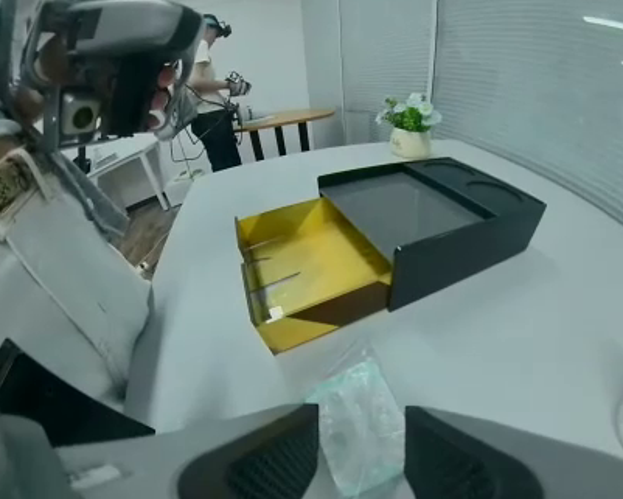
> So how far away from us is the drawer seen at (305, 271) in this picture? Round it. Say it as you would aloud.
twenty-nine centimetres
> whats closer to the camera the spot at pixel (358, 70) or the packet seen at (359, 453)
the packet seen at (359, 453)
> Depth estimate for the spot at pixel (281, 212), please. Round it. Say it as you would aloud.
thirty-four centimetres
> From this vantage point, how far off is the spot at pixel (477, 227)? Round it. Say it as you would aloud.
twenty centimetres
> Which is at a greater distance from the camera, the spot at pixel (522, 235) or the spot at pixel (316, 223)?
the spot at pixel (316, 223)
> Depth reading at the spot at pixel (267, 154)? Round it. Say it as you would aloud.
three hundred twenty-six centimetres
